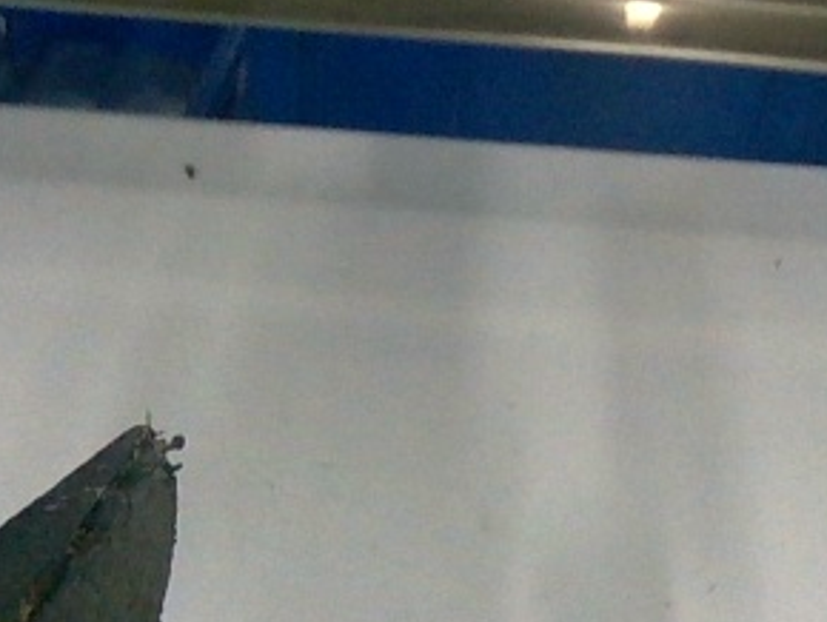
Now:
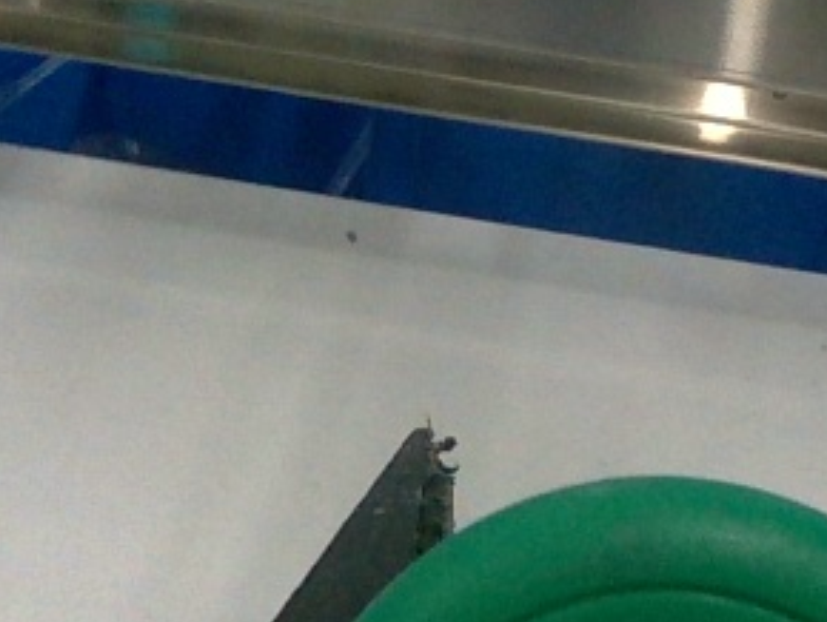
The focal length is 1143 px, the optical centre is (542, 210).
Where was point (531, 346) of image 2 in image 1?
[415, 298]
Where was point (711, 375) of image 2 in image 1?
[639, 315]
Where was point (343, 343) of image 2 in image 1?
[176, 318]
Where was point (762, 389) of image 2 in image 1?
[703, 327]
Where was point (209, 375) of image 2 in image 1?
[3, 380]
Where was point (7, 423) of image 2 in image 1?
out of view
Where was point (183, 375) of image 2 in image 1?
out of view
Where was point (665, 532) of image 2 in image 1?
moved
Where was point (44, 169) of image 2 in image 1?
out of view
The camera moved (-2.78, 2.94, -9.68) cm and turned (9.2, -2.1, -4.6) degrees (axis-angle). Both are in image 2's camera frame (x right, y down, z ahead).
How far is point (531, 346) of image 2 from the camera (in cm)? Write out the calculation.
Same point in image 1: (415, 298)
Lens distortion: small
Without the rotation = (415, 298) rotated by (-9.2, 2.1, 4.6) degrees = (440, 477)
Parallax in y = 477 - 346 = 131 px
Pixels from centre = 477 - 210 = 267 px
Depth = (focal length × move down - pixels from centre × move ahead) / parallax = (1143 × 2.94 - 267 × (-9.68)) / 131 = (3360.42 - (-2584.56)) / 131 = 5944.98 / 131 = 45.4 cm
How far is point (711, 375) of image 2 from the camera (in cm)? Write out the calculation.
Same point in image 1: (639, 315)
Lens distortion: small
Without the rotation = (639, 315) rotated by (-9.2, 2.1, 4.6) degrees = (668, 515)
Parallax in y = 515 - 375 = 140 px
Pixels from centre = 515 - 210 = 305 px
Depth = (focal length × move down - pixels from centre × move ahead) / parallax = (1143 × 2.94 - 305 × (-9.68)) / 140 = (3360.42 - (-2952.4)) / 140 = 6312.82 / 140 = 45.1 cm
